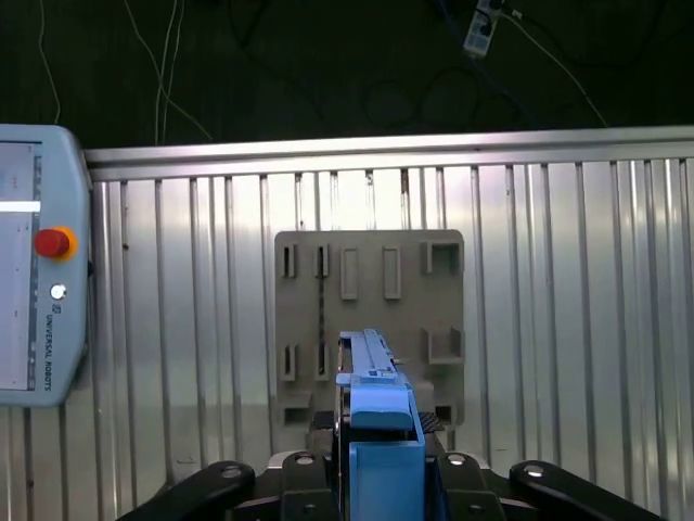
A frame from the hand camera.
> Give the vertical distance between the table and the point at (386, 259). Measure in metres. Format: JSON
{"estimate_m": 0.018}
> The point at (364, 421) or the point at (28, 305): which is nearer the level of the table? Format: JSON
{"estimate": "point at (28, 305)"}
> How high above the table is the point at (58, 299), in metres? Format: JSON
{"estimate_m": 0.042}
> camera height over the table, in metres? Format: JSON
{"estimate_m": 0.484}
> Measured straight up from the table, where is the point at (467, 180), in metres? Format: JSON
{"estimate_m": 0.000}
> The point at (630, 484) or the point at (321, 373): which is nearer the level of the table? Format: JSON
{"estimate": "point at (630, 484)"}
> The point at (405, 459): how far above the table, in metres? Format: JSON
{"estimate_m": 0.365}
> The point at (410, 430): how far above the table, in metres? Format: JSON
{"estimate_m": 0.358}
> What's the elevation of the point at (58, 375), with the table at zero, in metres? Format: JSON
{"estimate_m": 0.040}
